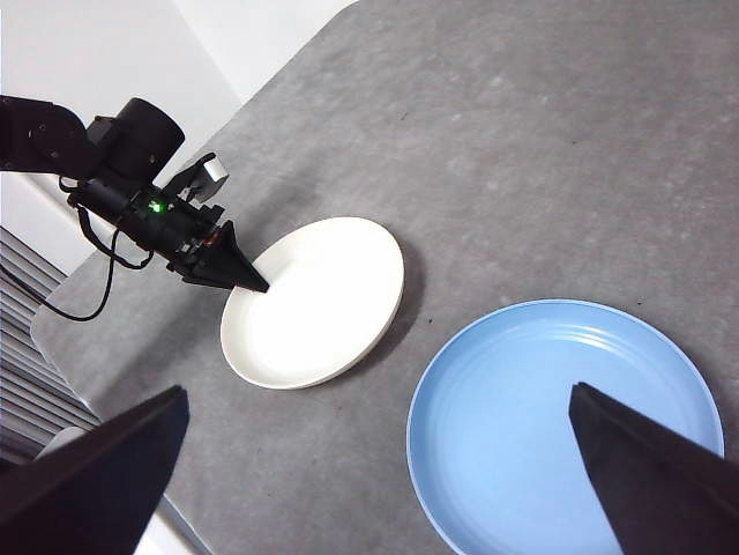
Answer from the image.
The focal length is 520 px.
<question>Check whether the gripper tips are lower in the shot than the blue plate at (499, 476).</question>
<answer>No.</answer>
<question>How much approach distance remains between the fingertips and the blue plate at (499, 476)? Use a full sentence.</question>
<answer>The approach-axis offset between the TCP and the blue plate at (499, 476) is 0.178 m.</answer>
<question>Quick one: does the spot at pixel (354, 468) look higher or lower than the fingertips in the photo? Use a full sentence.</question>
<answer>The spot at pixel (354, 468) is lower in the photo.</answer>
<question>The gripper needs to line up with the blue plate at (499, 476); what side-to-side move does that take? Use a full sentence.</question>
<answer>The off-center distance of the blue plate at (499, 476) from the gripper centerline is 0.081 m right.</answer>
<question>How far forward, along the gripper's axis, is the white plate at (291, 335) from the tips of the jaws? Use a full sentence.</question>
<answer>Along the tool axis, the white plate at (291, 335) sits beyond the tool tip by 0.341 m.</answer>
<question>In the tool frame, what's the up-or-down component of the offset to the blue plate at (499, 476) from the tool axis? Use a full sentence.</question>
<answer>In the eye-in-hand camera, the up/down gap between the gripper's aim and the blue plate at (499, 476) is 0.184 m down.</answer>
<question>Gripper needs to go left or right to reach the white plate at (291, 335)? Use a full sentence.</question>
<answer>From the hand's current position, the white plate at (291, 335) is to the left.</answer>
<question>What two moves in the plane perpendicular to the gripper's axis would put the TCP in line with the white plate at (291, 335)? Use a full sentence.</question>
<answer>The sideways and vertical offset from the gripper's axis to the white plate at (291, 335) is 0.084 m left and 0.162 m down.</answer>
